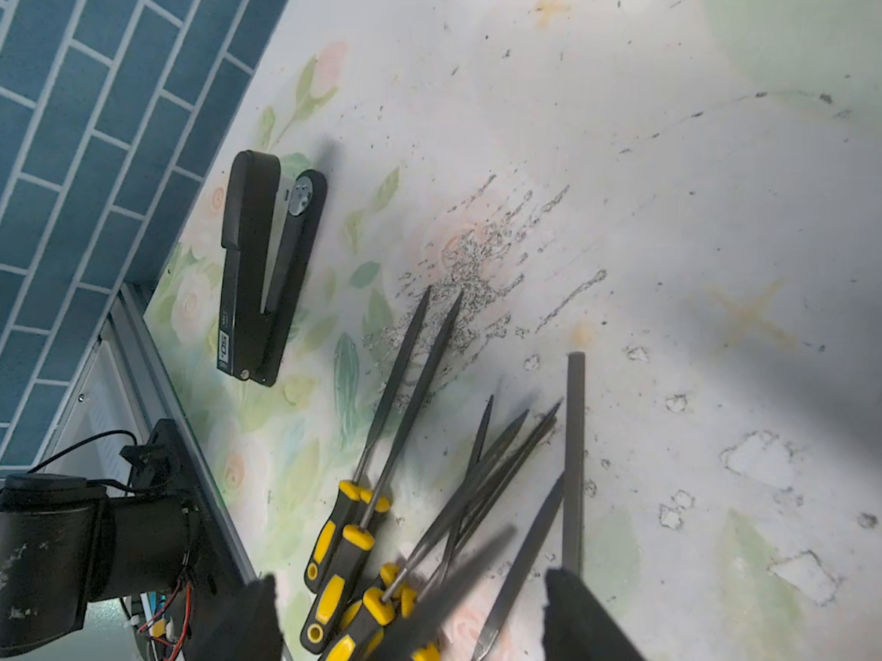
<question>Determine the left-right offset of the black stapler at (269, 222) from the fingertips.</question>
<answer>left by 0.092 m</answer>
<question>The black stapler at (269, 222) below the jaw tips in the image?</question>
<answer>no</answer>
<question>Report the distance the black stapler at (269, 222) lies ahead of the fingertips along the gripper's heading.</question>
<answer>0.273 m</answer>
